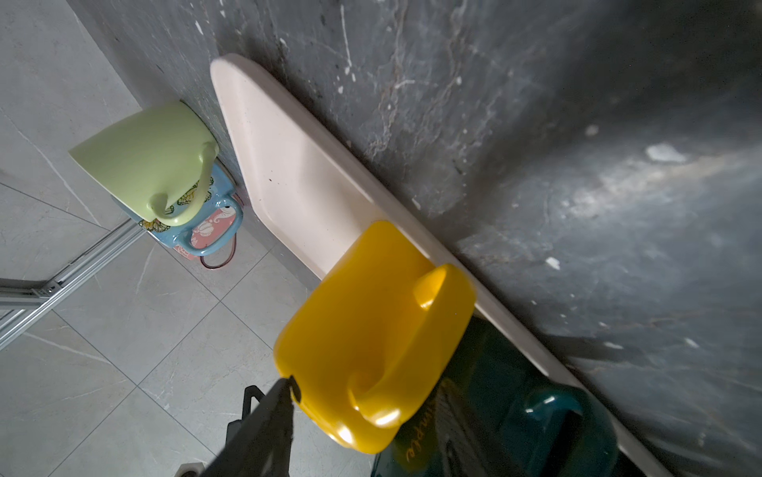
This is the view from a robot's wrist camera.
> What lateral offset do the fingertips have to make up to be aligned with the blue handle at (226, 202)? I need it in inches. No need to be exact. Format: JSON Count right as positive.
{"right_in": -7}
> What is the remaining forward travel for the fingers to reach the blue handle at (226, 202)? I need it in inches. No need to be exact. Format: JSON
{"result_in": 11}
